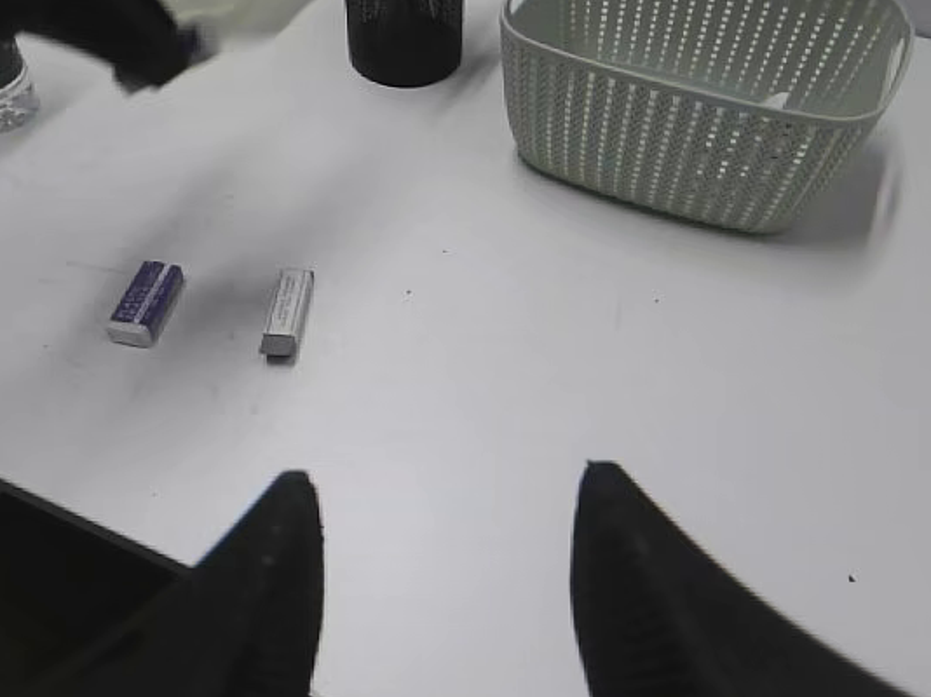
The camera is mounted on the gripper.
**Would turning the camera to the right make the blue-and-white eraser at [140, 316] drift toward the edge of the frame?**
yes

**Which half of the photo, right or left, would you crop off to get rid of the blue-and-white eraser?**
left

